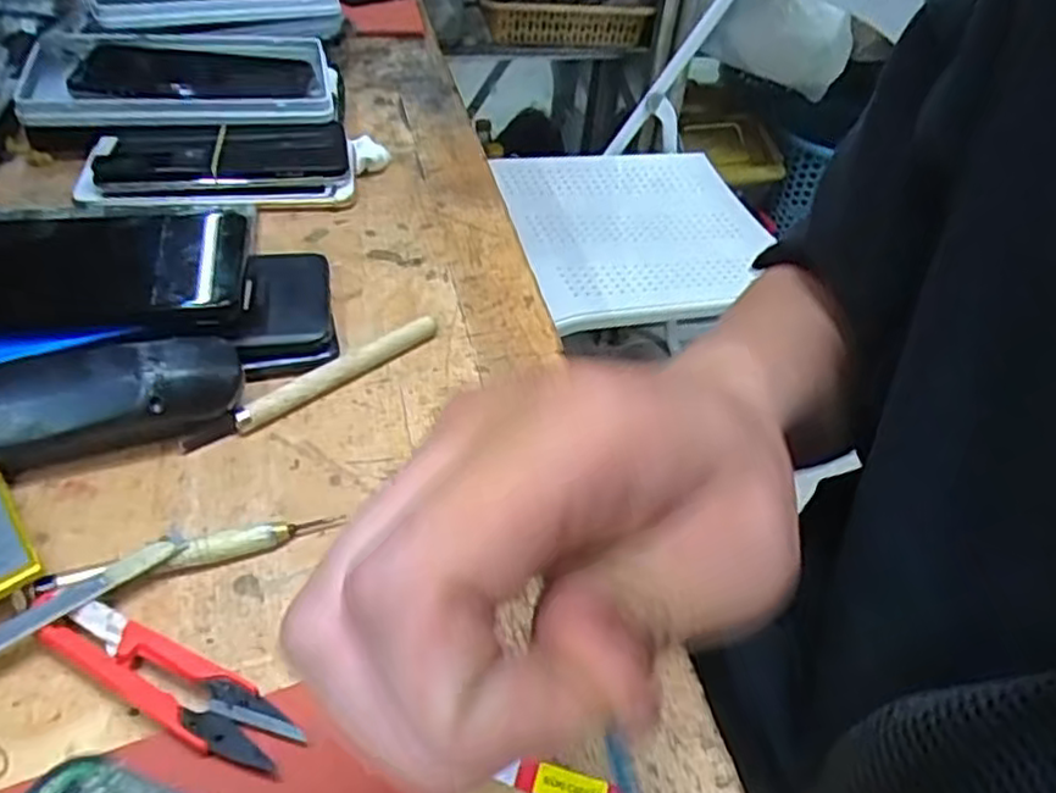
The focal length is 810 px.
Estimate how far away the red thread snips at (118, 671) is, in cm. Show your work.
Edge pixels: (38, 632), (278, 775)
Physical size ~ 8.8 cm
Apparent size = sqrt((278 - 38)**2 + (775 - 632)**2) = 279 px
Distance = focal length * physical size / apparent size = 810 * 8.8 / 279 = 25.5 cm
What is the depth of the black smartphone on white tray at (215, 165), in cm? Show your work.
Edge pixels: (78, 174), (354, 167)
Physical size ~ 16.3 cm
Apparent size = sqrt((354 - 78)**2 + (174 - 167)**2) = 276 px
Distance = focal length * physical size / apparent size = 810 * 16.3 / 276 = 47.8 cm
